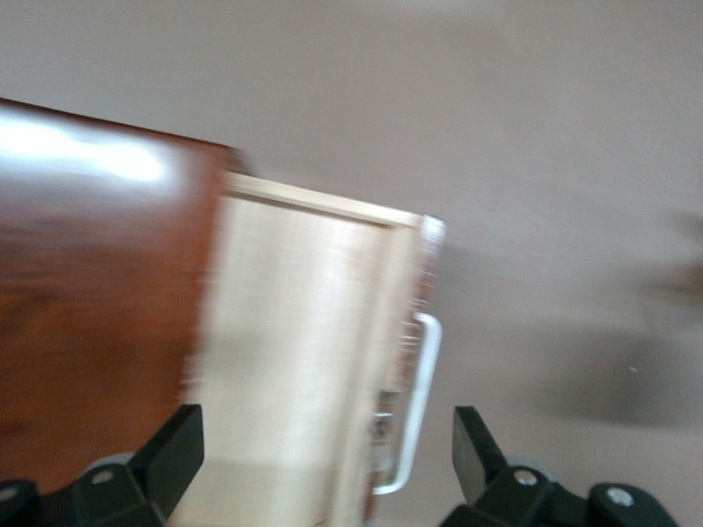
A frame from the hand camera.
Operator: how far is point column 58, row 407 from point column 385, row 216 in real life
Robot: 10.4 in.
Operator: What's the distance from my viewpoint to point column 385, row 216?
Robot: 13.5 in.
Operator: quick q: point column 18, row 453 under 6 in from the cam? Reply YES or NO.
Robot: NO.
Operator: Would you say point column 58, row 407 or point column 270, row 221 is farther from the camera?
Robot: Point column 270, row 221.
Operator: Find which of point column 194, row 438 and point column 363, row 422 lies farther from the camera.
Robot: Point column 363, row 422.
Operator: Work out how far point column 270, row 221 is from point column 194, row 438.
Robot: 9.1 in.
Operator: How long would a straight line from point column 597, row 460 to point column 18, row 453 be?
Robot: 24.5 in.
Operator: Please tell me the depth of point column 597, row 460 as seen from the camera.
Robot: 22.0 in.
